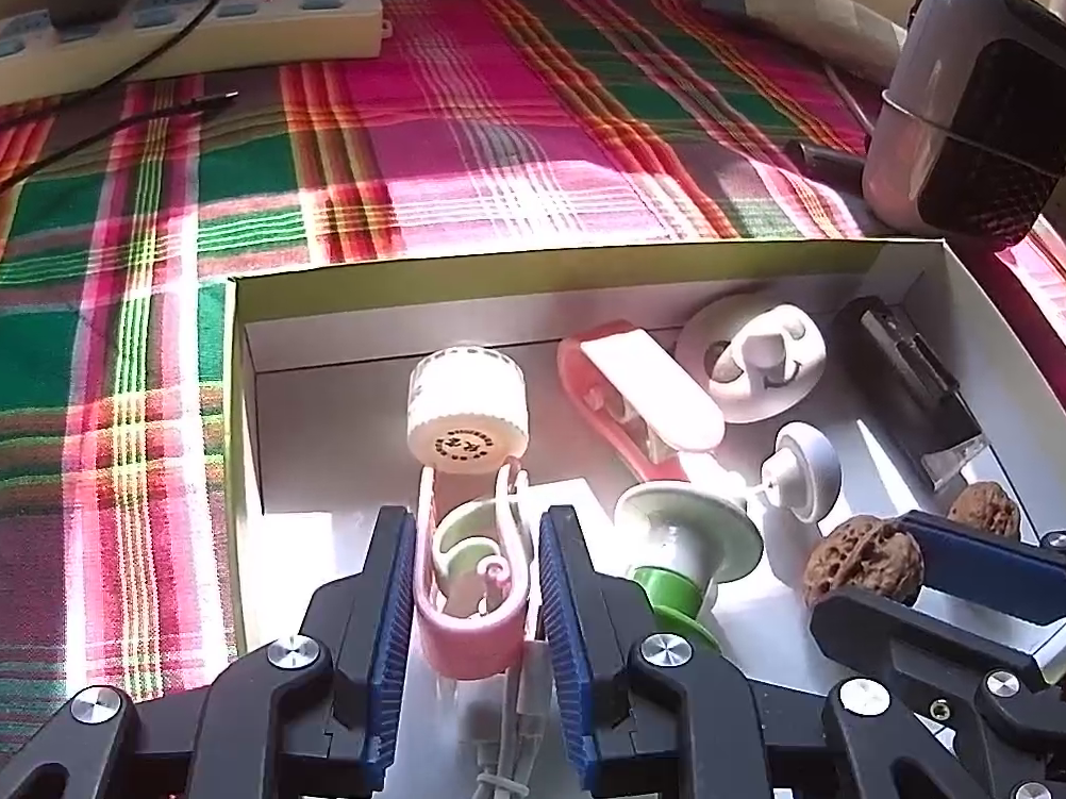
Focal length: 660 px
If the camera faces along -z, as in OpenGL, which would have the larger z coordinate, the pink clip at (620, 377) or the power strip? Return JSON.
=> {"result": "the pink clip"}
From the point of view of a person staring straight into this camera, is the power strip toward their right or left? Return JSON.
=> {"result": "right"}
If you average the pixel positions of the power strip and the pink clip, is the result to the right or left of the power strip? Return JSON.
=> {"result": "right"}
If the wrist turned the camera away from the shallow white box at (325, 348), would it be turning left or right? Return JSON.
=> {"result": "right"}
